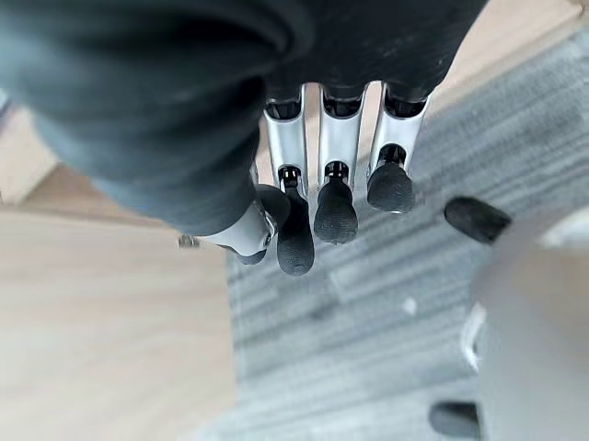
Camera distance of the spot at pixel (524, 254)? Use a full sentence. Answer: The z-distance from the camera to the spot at pixel (524, 254) is 8.8 inches.
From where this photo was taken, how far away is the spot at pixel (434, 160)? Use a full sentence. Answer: In camera coordinates, the spot at pixel (434, 160) has a depth of 23.0 inches.
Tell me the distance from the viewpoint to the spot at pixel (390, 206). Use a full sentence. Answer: The spot at pixel (390, 206) appears at a camera distance of 4.9 inches.
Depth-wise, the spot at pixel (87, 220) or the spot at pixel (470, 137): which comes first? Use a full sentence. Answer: Between the spot at pixel (87, 220) and the spot at pixel (470, 137), the one more in the foreground is the spot at pixel (87, 220).
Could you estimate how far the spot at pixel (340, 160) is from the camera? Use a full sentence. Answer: The z-distance from the camera to the spot at pixel (340, 160) is 5.2 inches.
